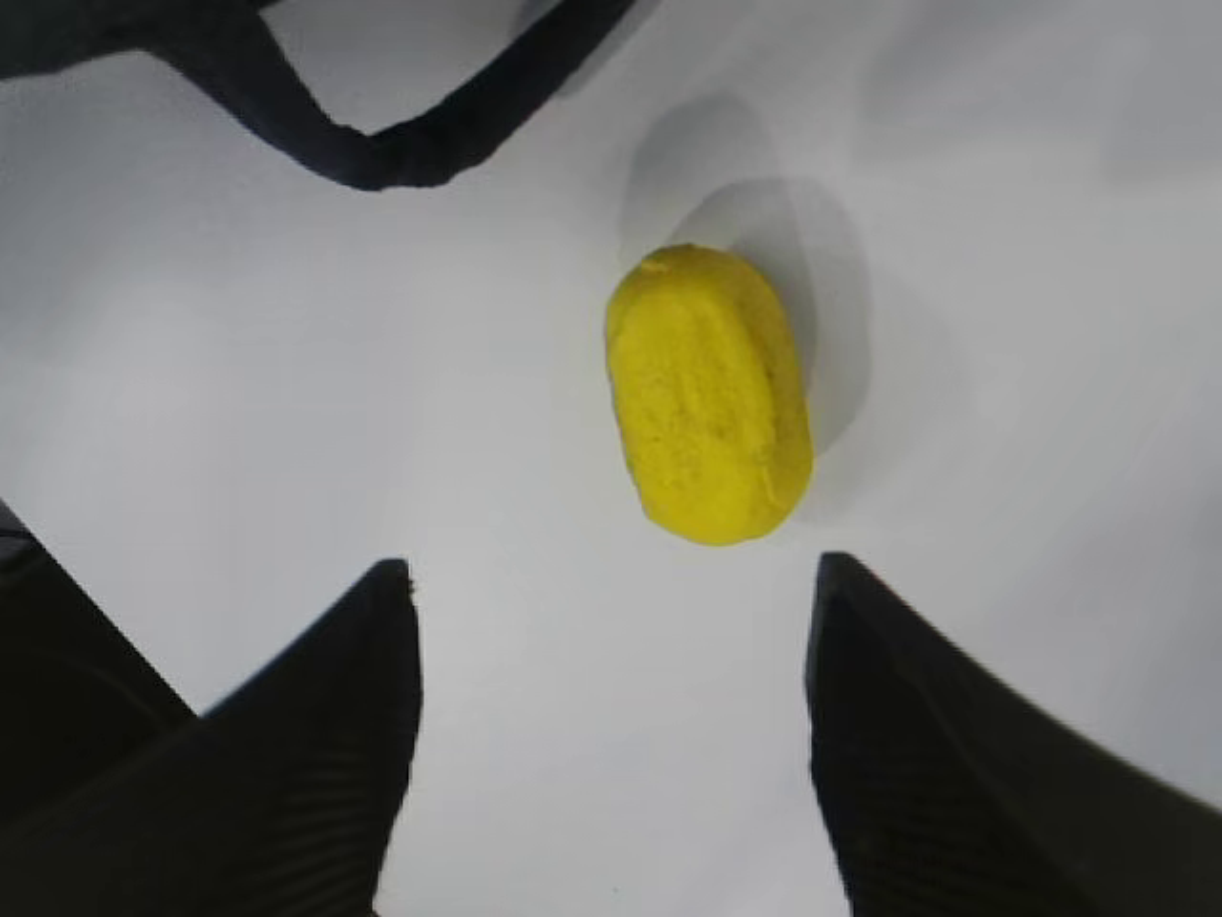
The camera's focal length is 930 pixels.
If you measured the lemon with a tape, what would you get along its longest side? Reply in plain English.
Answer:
End to end, the lemon spans about 7cm.
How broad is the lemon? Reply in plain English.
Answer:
To fit around the lemon, the fingers should spread 4cm.
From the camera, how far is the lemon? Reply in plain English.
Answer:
The estimated depth of the lemon from the camera is 19cm.
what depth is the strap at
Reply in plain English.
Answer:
The camera sees the strap at a depth of 18cm.
